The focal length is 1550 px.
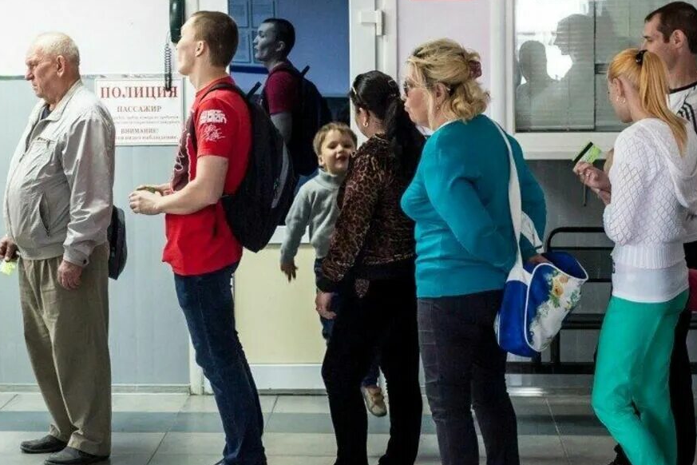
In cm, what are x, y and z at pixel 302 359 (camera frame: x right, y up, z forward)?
(-21, -58, 709)

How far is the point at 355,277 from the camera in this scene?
16.6ft

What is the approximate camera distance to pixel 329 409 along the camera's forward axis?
21.5 ft

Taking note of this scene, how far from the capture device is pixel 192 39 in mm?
5184

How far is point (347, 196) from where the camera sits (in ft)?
16.5

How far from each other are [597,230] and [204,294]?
2264mm

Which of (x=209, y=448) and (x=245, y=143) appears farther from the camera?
(x=209, y=448)

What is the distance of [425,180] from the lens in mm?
4544

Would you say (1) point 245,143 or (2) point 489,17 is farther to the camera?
(2) point 489,17

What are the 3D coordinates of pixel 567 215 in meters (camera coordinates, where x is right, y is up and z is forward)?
(0.97, 0.08, 7.09)

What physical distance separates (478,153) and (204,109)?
1.04 meters

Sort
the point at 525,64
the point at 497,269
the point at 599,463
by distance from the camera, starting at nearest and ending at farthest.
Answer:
the point at 497,269, the point at 599,463, the point at 525,64

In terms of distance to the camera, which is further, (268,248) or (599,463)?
(268,248)

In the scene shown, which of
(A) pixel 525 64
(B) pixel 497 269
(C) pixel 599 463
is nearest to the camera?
(B) pixel 497 269

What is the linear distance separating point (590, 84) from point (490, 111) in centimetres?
45

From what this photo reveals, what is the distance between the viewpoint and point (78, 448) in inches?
231

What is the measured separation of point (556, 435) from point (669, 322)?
1.68 m

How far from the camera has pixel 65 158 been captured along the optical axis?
5.58 metres

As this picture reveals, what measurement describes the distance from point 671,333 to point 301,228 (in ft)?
5.30

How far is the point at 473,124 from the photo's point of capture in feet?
15.0

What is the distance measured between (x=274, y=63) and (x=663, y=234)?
2.71 m

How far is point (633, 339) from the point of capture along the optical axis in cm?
470

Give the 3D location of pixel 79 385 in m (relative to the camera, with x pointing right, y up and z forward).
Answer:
(-1.01, -0.58, 5.80)
